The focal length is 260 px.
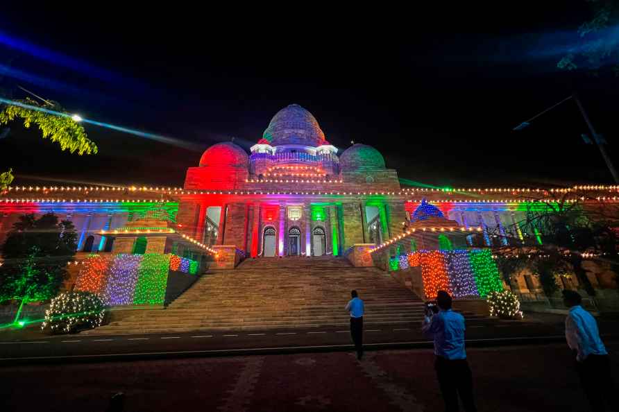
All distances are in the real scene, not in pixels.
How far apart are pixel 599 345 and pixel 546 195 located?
1228 inches

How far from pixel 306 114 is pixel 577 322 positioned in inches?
1479

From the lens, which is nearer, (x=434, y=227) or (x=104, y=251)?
(x=434, y=227)

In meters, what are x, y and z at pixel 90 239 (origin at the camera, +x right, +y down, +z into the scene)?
(-20.11, 3.09, 23.78)

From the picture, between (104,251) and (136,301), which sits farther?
(104,251)

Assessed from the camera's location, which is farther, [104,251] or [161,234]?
[104,251]

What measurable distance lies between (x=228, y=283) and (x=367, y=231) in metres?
14.7

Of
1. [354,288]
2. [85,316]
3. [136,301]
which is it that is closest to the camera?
[85,316]

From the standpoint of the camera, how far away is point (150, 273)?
12.0m

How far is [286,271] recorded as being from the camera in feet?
54.2

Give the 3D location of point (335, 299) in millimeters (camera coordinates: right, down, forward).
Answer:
(1236, 4433, 12297)

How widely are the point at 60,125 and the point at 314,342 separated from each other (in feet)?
27.3

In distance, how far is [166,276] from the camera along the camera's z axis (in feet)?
39.3

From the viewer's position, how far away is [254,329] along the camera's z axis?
9.59m

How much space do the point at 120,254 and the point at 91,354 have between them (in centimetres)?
741

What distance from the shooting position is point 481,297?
11.9m

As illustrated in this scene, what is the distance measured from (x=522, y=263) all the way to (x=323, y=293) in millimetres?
13102

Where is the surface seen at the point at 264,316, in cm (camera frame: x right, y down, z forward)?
(-186, 453, 1060)

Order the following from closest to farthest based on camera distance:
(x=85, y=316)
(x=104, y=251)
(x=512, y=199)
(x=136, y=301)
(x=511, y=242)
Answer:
(x=85, y=316) → (x=136, y=301) → (x=511, y=242) → (x=104, y=251) → (x=512, y=199)

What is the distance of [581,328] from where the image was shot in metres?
3.34

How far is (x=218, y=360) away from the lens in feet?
20.2

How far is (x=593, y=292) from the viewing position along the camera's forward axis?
1325 centimetres

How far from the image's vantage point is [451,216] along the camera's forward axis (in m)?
27.2
